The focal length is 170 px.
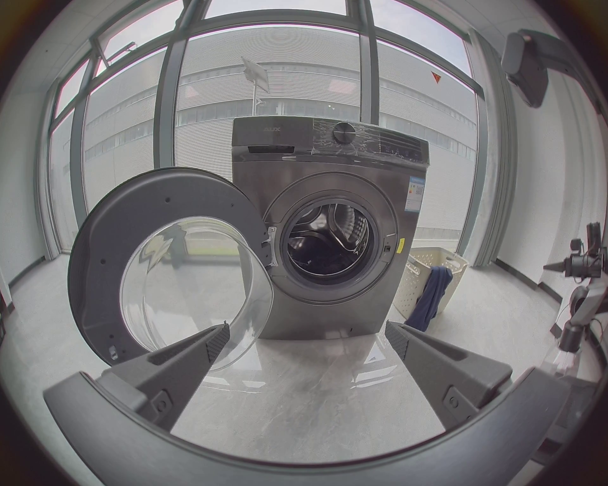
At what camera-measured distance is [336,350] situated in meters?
0.631

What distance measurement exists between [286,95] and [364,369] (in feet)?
5.316

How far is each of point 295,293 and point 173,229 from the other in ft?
1.438

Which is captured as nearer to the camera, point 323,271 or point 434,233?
point 323,271

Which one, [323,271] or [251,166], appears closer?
[251,166]

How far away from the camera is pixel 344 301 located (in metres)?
0.589

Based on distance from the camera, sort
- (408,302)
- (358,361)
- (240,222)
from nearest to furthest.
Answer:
1. (240,222)
2. (358,361)
3. (408,302)

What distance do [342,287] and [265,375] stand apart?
44.8 cm

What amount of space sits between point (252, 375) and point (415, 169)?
906 millimetres

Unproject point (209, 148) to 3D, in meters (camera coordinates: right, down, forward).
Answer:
(-0.695, -0.694, 1.007)

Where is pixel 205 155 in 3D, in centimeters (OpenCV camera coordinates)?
(-73.2, -65.0, 101.8)

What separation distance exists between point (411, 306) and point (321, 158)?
0.835 metres

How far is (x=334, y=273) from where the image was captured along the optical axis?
62.2 centimetres

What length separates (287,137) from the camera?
367mm

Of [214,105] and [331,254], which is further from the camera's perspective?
[214,105]

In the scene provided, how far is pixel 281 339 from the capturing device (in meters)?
0.663

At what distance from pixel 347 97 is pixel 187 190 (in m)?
1.301

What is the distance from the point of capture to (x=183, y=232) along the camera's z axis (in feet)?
0.766

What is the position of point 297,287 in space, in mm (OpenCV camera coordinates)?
(-24, 152, 556)

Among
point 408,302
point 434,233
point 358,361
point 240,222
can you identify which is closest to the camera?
point 240,222

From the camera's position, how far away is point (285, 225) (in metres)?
0.469

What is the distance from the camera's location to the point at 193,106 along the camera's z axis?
2.839 ft

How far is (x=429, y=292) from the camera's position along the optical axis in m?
0.614
